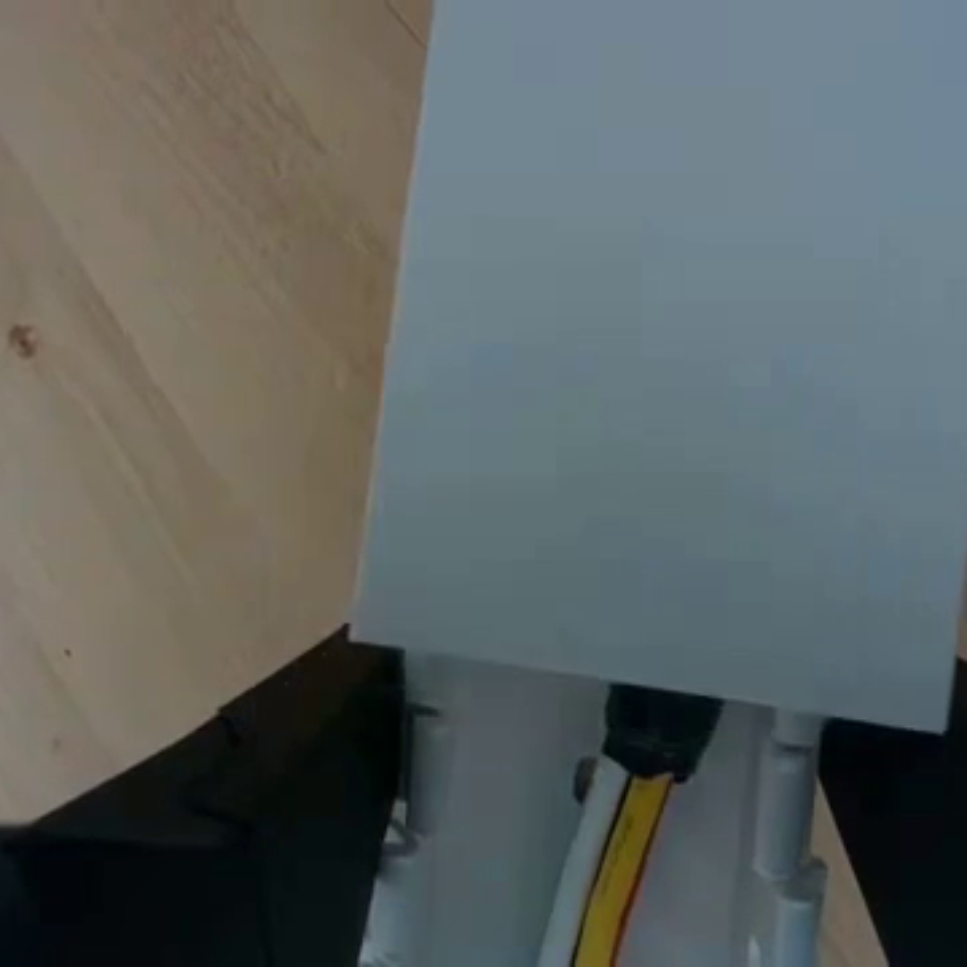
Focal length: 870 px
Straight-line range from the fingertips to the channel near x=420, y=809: 3 centimeters.
